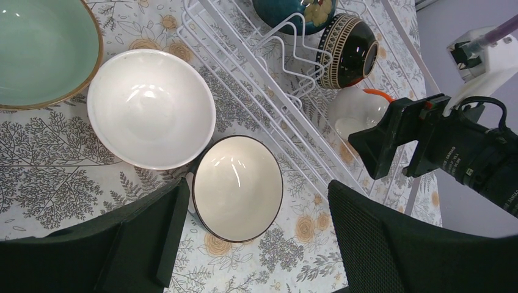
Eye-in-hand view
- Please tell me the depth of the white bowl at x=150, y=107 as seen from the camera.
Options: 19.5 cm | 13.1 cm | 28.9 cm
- 28.9 cm
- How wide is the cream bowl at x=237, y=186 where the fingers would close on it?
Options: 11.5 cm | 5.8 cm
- 11.5 cm
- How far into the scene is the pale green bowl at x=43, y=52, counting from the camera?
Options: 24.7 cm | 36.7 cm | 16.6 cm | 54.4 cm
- 24.7 cm
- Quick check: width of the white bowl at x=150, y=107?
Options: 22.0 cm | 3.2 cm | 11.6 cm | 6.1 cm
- 11.6 cm
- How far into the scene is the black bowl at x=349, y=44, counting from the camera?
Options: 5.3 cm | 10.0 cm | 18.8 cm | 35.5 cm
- 35.5 cm
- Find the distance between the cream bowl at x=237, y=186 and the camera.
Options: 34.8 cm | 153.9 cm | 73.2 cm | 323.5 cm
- 34.8 cm
